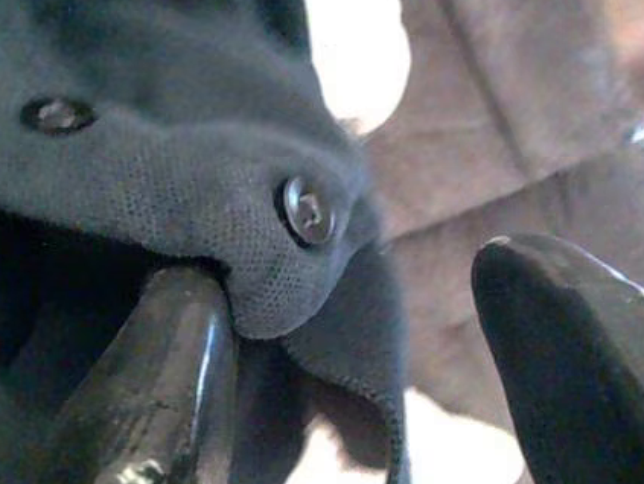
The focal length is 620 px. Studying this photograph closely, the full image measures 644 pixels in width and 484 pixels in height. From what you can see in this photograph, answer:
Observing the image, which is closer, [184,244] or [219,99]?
[184,244]

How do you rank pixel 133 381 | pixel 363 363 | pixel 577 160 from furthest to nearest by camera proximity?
pixel 577 160, pixel 363 363, pixel 133 381

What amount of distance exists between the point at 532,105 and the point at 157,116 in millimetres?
915

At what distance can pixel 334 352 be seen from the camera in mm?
112

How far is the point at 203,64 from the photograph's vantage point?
0.122 meters

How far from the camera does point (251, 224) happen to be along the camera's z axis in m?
0.086

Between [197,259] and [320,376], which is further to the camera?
[320,376]

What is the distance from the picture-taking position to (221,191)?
0.283 feet

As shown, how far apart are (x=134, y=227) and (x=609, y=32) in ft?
3.453

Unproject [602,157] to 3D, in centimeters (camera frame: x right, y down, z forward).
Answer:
(40.8, -12.3, 95.6)

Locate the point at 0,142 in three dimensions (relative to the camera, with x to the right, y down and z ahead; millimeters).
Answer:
(-47, -15, 88)

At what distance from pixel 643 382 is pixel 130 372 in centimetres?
5.2

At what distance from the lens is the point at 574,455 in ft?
0.238

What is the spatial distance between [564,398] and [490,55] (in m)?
0.941

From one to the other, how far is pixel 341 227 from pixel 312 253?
0.012 m

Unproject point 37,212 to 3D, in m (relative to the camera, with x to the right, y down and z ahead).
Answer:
(-0.041, -0.004, 0.086)

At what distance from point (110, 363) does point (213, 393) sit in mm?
12

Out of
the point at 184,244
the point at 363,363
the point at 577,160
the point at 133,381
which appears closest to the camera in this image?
the point at 133,381

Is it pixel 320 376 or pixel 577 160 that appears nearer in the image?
pixel 320 376

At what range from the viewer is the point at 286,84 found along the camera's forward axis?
12.7cm

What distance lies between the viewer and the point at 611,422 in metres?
0.066

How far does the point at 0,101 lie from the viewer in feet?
0.298

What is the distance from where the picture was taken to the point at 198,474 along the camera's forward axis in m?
0.061
